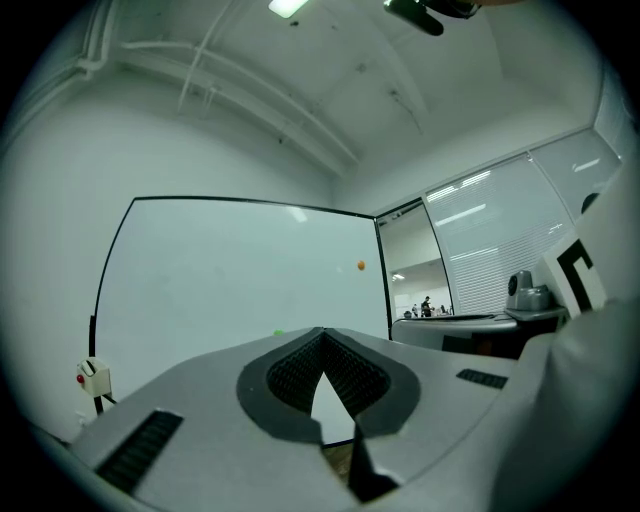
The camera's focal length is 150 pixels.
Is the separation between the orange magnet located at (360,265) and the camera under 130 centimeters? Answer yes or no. yes
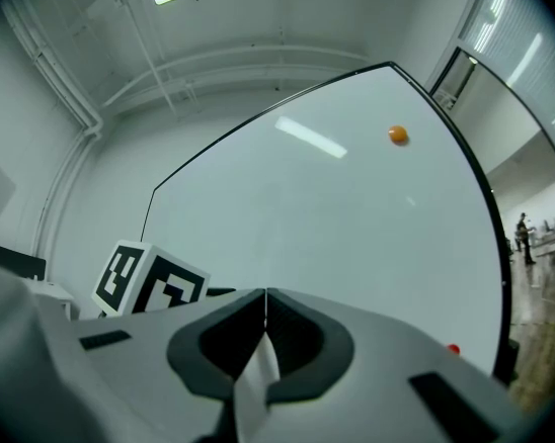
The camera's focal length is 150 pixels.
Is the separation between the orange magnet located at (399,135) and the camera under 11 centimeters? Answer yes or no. no
